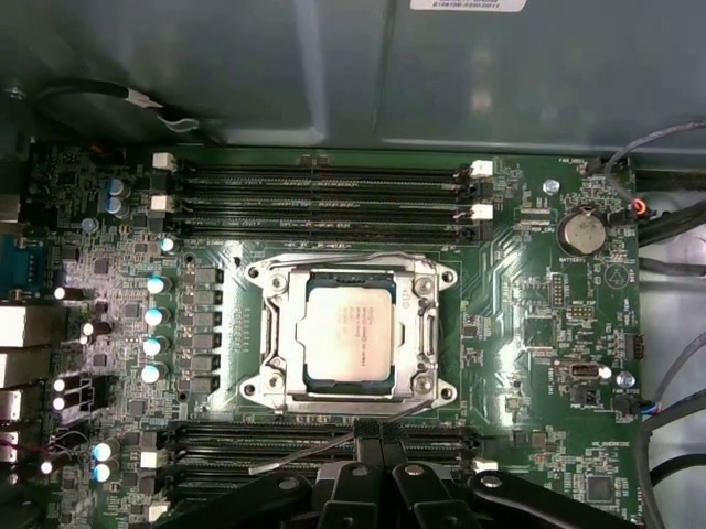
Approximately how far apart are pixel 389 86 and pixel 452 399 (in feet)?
0.466

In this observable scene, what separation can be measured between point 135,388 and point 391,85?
0.586 feet

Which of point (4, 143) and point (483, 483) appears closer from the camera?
point (483, 483)

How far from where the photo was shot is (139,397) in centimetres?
20.8

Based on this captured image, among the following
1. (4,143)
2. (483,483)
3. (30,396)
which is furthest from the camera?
(30,396)

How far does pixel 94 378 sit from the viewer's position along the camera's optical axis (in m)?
0.199

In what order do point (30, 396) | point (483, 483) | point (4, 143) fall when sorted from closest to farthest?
point (483, 483) < point (4, 143) < point (30, 396)

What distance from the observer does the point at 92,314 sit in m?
0.210

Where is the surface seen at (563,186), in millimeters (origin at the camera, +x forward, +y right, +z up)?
(218, 106, 42)

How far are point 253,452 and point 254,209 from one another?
115 mm

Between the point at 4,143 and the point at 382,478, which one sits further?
the point at 4,143

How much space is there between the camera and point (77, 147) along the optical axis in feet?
0.711

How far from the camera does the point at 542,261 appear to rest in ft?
0.705

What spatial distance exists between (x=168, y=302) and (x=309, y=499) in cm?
13.8

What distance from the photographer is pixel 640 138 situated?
0.187 m

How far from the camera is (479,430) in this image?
207 millimetres

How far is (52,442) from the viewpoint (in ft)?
0.617

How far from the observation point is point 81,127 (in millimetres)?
194

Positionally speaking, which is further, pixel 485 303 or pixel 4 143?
pixel 485 303

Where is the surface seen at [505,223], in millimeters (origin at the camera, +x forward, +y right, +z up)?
(216, 76, 23)

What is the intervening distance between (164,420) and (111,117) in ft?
0.462

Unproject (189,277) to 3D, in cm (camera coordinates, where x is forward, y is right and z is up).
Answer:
(21.1, -8.0, -0.3)

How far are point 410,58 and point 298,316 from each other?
0.119m
